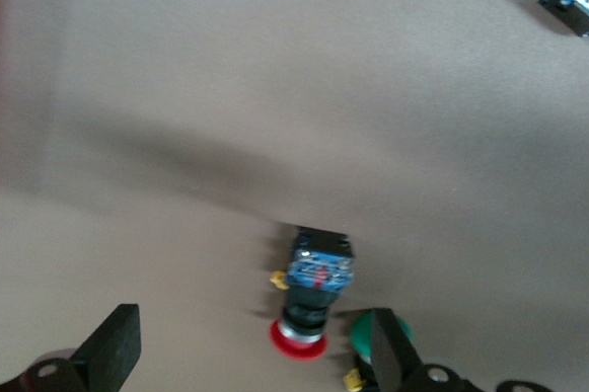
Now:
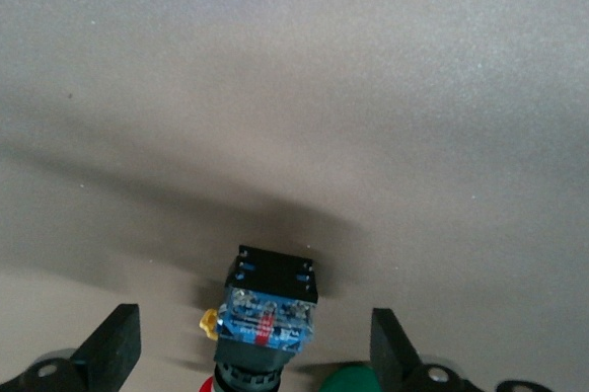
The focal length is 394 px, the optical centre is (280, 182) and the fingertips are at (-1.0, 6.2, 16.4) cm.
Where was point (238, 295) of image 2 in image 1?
[303, 255]
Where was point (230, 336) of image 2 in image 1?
[297, 283]
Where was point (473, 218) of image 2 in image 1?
[455, 204]
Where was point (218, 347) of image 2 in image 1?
[288, 292]
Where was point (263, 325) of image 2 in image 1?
[318, 274]
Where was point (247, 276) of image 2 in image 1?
[308, 243]
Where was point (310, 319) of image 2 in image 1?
[350, 270]
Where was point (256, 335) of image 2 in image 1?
[315, 282]
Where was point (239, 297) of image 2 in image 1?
[304, 256]
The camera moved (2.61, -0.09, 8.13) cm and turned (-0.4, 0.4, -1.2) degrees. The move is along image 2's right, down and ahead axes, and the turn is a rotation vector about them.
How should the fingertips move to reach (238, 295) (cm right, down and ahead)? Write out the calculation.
Same point in image 1: (303, 255)
Lens distortion: small
Without the rotation = (303, 255) rotated by (0.4, -0.4, 1.2) degrees = (299, 253)
Parallax in x = 299 - 238 = 61 px
Pixels from centre = 299 - 280 = 19 px
Depth = (focal length * move right - pixels from centre * move ahead) / parallax = (394 * 2.61 - 19 * 8.13) / 61 = (1028.34 - 154.47) / 61 = 873.87 / 61 = 14.3 cm
Right of the camera = (x - centre x) * depth / focal length = (238 - 280) * 14.3 / 394 = -1.5 cm
Down from the camera = (y - centre y) * depth / focal length = (295 - 182) * 14.3 / 394 = 4.1 cm
From the fingertips = (right, down, depth) - fingertips = (-1.5, 4.1, 14.3) - (-1.0, 6.2, 16.4) = (-0.5, -2.1, -2.1) cm
Between the fingers? no
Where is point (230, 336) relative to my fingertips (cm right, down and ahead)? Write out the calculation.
Same point in image 1: (297, 283)
Lens distortion: small
Without the rotation = (297, 283) rotated by (0.4, -0.4, 1.2) degrees = (292, 280)
Parallax in x = 292 - 230 = 62 px
Pixels from centre = 292 - 280 = 12 px
Depth = (focal length * move right - pixels from centre * move ahead) / parallax = (394 * 2.61 - 12 * 8.13) / 62 = (1028.34 - 97.56) / 62 = 930.78 / 62 = 15.0 cm
Right of the camera = (x - centre x) * depth / focal length = (230 - 280) * 15.0 / 394 = -1.9 cm
Down from the camera = (y - centre y) * depth / focal length = (336 - 182) * 15.0 / 394 = 5.9 cm
From the fingertips = (right, down, depth) - fingertips = (-1.9, 5.9, 15.0) - (-1.0, 6.2, 16.4) = (-0.9, -0.3, -1.4) cm
Between the fingers? yes
